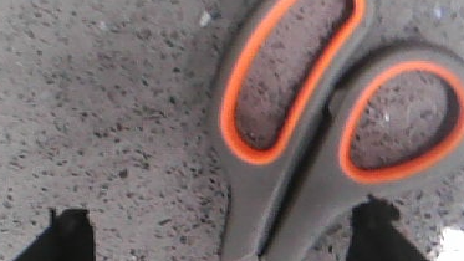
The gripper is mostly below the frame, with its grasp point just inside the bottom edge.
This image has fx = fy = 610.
How far across, left or right, is the scissors from the jaws?
right: 2.4 cm
From the fingertips, how far forward (along the gripper axis) is the scissors?
7.9 cm
